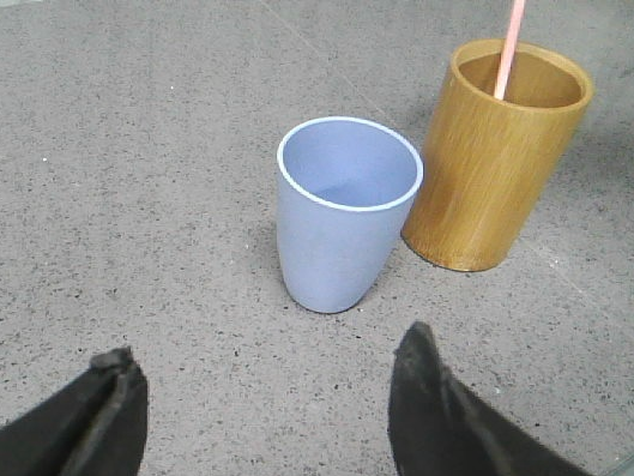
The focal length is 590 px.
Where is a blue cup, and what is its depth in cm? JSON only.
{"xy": [340, 229], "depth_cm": 30.0}
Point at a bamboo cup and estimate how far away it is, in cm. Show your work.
Pixel: (490, 168)
Opposite edges: (429, 260), (537, 46)
Size in the image = sqrt((537 - 429)^2 + (260 - 46)^2) = 240 px
Physical size ≈ 15.0 cm
Depth = focal length * physical size / size in the image = 590 * 15.0 / 240 = 36.9 cm
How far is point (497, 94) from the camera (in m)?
0.374
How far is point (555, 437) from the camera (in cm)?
33.3
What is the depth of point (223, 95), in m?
0.537
